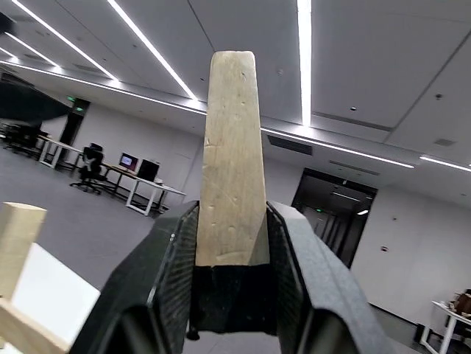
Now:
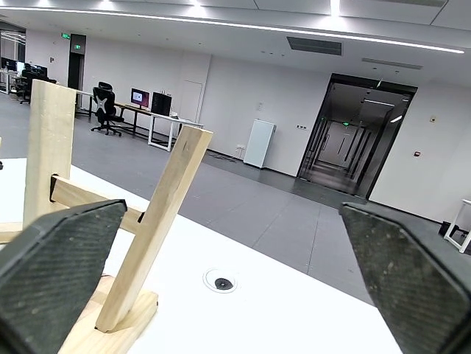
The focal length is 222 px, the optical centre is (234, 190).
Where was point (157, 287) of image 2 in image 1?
out of view
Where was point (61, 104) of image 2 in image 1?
[25, 225]
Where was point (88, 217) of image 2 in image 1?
on the gripper
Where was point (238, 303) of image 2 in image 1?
out of view
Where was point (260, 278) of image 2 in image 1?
out of view
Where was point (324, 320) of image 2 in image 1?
out of view
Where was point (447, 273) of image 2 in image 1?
on the gripper
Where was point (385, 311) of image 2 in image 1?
on the gripper
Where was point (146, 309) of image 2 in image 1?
out of view
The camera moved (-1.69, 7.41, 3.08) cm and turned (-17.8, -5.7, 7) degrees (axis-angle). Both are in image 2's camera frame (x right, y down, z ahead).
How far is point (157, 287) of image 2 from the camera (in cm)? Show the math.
Same point in image 1: out of view, so can't triangulate
Depth ≈ 31.6 cm
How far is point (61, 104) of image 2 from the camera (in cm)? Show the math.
Same point in image 1: (25, 225)
Lens distortion: small
With the camera's turn undone = (25, 225) rotated by (17.8, 5.7, -7) degrees = (67, 177)
Parallax in y = 177 - 104 = 73 px
Pixels from centre = 177 - 190 = -13 px
Depth = (focal length · move down - pixels from centre · move ahead) / parallax = (222 · 7.41 - (-13) · 3.08) / 73 = (1645.02 - (-40.04)) / 73 = 1685.06 / 73 = 23.1 cm
